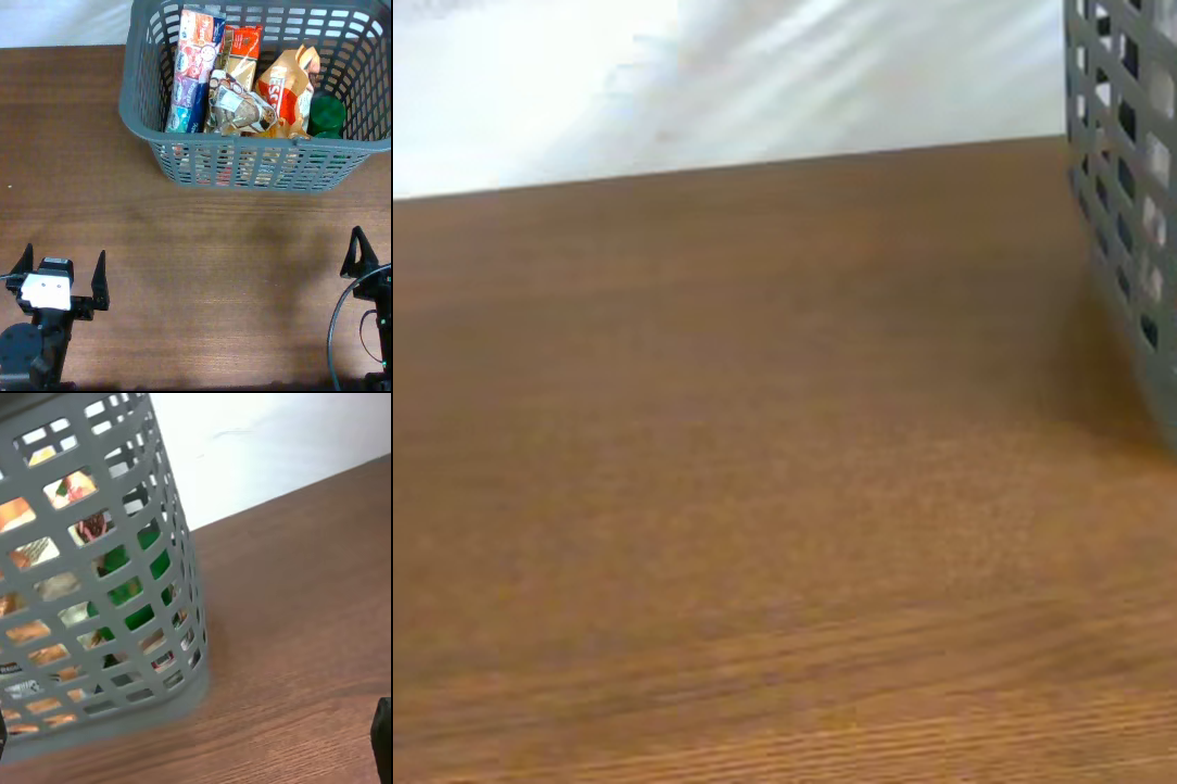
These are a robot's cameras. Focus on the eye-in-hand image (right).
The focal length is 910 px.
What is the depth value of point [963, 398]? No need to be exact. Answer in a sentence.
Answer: It's roughly 391 millimetres from the lens.
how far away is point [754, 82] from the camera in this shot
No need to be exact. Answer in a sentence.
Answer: I'd say 579 millimetres.
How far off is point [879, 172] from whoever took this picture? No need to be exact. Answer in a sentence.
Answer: It's 586 millimetres away.
